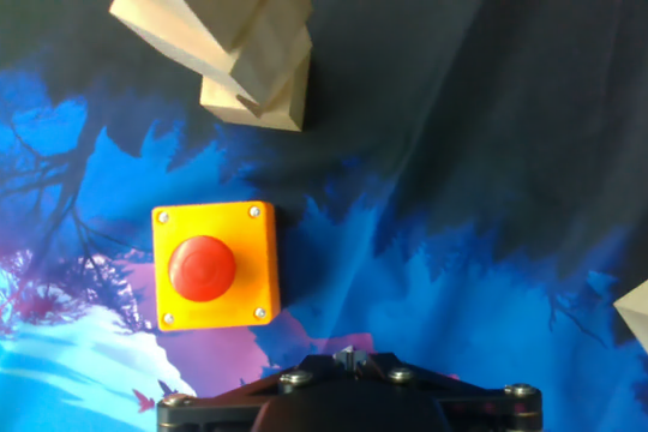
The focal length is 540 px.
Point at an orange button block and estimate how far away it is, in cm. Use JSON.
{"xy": [214, 238], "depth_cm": 32.9}
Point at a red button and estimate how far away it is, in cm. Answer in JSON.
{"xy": [203, 264], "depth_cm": 32.3}
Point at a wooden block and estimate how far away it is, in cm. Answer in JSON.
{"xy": [282, 114], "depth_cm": 35.5}
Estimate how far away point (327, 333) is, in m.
0.40
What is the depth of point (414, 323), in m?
0.40
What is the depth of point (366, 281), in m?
0.40
